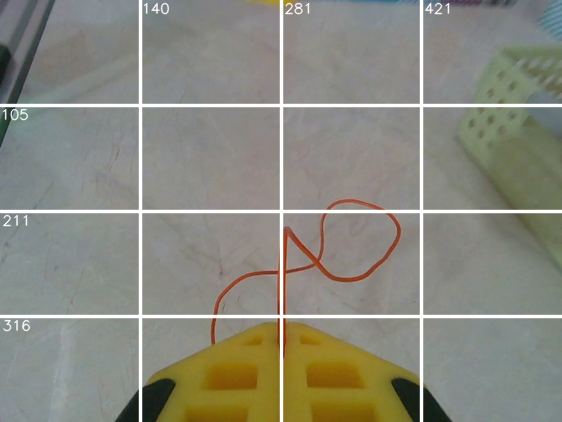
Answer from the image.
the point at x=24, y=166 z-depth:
250 mm.
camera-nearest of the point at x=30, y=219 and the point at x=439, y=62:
The point at x=30, y=219.
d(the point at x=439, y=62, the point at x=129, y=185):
393 mm.
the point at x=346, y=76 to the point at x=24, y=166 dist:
314 mm.
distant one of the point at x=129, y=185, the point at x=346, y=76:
The point at x=346, y=76.
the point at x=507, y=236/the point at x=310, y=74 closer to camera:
The point at x=507, y=236.
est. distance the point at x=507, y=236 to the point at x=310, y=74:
246 mm.
